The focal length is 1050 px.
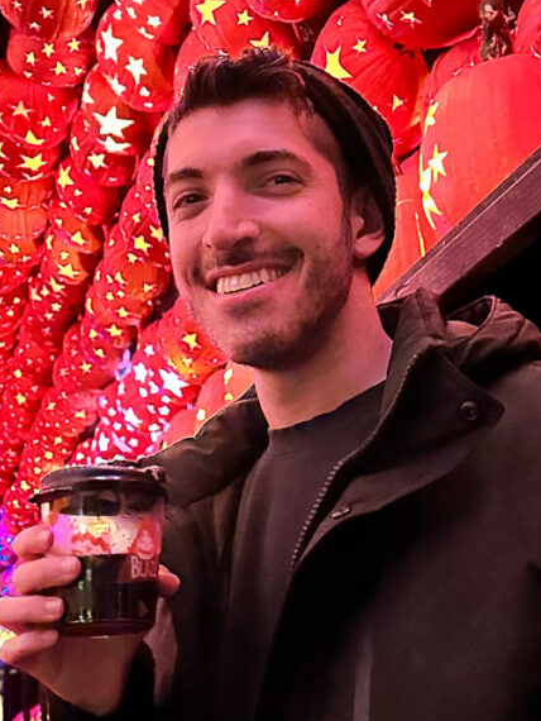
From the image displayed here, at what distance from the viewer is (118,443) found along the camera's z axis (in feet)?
20.3

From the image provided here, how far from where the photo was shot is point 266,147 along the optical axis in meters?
1.26

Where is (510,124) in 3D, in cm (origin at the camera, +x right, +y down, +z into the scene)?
(44, -44, 194)

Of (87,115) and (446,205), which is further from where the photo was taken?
(87,115)

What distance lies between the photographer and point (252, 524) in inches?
51.2

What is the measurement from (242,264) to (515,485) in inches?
15.5

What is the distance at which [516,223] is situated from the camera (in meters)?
1.50

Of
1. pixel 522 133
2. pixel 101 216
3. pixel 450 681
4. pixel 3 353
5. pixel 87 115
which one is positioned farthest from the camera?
pixel 3 353

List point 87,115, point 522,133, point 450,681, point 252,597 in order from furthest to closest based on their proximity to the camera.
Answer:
point 87,115 > point 522,133 > point 252,597 > point 450,681

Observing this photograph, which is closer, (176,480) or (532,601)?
(532,601)

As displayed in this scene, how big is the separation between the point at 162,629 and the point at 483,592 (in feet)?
1.47

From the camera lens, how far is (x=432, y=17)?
255 cm

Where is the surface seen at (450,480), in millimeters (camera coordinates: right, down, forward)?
(192, 127, 1126)

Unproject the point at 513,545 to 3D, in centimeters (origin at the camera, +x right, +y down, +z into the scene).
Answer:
(24, 18, 105)

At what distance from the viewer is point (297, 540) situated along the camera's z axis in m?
1.19

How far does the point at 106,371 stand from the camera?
6.68 meters

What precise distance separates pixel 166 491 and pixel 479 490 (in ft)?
1.10

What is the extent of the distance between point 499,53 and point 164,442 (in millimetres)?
3486

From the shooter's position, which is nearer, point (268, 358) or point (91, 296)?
point (268, 358)

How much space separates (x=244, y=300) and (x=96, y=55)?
3.50 m

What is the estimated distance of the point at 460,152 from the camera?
2027mm

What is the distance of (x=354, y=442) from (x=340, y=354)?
11 centimetres

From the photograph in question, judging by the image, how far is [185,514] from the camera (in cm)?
133
